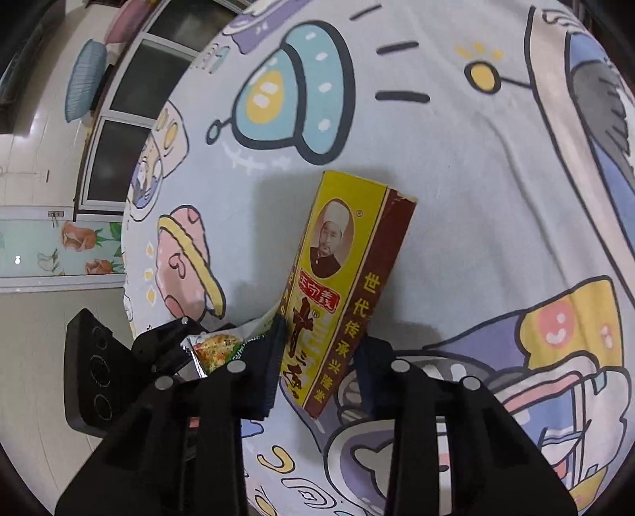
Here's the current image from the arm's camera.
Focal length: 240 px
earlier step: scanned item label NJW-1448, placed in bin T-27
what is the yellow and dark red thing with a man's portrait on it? a small packaging box
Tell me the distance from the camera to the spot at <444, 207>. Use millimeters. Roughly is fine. 111
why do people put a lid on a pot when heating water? it keeps the heat in so the water boils faster.
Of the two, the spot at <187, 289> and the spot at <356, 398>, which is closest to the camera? spot at <356, 398>
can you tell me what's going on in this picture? a black gripper is reaching around a yellow and dark red box on a pale cloth covered in cartoon prints, with a shiny packet next to it and a tiled floor off to the side.
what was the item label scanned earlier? NJW-1448
